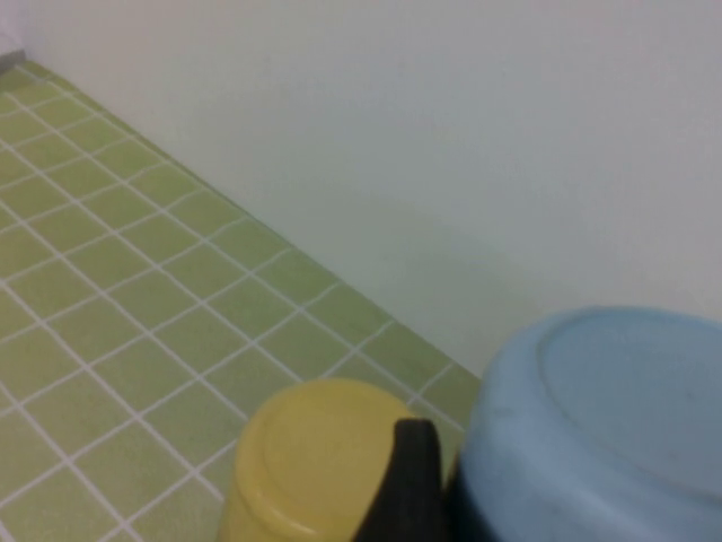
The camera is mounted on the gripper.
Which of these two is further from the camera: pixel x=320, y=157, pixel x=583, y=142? Pixel x=320, y=157
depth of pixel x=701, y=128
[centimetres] 26.9 cm
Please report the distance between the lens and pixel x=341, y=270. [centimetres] 48.5 cm
